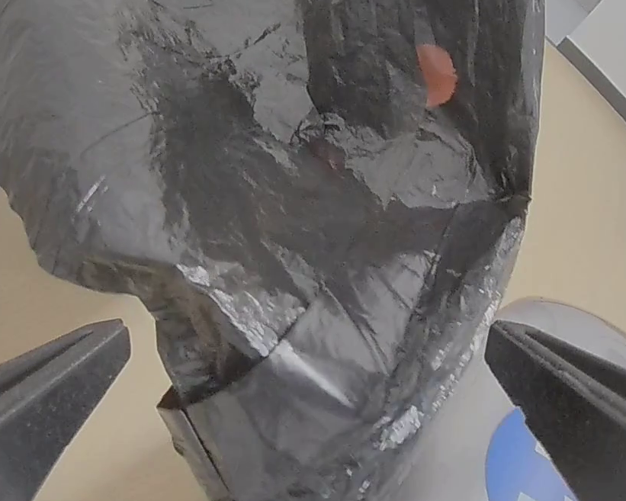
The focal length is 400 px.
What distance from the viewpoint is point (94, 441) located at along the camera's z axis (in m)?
0.313

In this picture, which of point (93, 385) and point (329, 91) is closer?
point (93, 385)

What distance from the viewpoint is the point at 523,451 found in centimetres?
19.2

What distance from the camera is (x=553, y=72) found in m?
1.507

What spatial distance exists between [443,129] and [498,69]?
0.125 feet

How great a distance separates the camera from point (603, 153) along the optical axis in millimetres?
1303

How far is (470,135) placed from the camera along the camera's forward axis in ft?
0.538

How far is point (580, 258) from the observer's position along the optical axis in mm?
859

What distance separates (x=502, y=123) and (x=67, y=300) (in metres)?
0.384

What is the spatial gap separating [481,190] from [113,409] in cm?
34.3

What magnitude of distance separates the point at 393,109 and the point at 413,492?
0.181 m

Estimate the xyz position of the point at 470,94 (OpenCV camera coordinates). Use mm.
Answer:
(69, -64, 154)

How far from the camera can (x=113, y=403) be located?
33.3 centimetres

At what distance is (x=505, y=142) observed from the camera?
15.5 cm

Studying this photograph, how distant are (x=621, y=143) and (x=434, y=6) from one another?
193.8 centimetres

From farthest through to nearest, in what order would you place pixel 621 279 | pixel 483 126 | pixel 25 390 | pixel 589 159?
pixel 589 159
pixel 621 279
pixel 483 126
pixel 25 390

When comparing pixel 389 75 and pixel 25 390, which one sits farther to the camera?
pixel 389 75

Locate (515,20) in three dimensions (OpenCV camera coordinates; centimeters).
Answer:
(8.1, -8.4, 12.5)

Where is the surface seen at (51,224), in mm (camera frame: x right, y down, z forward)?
(-72, -4, 98)

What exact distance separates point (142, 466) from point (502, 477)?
284 millimetres

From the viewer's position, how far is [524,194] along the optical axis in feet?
0.530

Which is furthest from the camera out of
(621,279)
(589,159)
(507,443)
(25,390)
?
(589,159)

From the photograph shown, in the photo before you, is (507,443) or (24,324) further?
(24,324)
